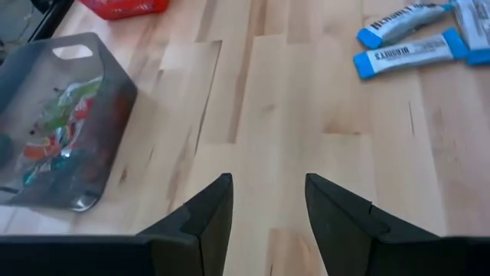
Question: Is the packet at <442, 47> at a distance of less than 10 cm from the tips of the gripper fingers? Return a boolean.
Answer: False

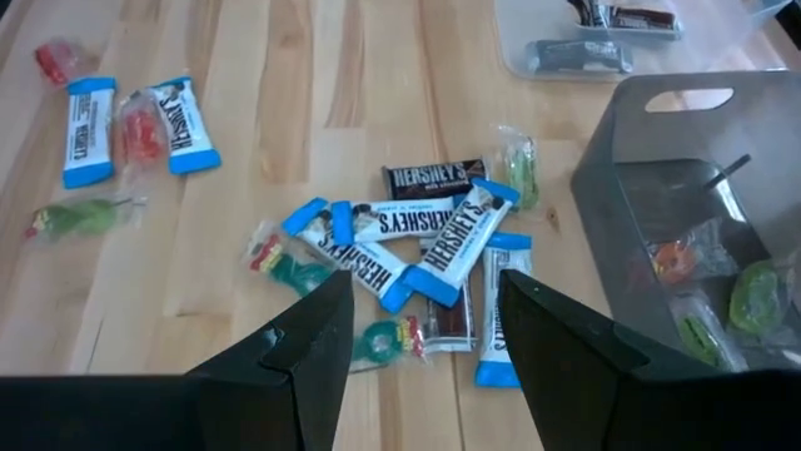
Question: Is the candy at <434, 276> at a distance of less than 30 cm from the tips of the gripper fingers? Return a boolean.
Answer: True

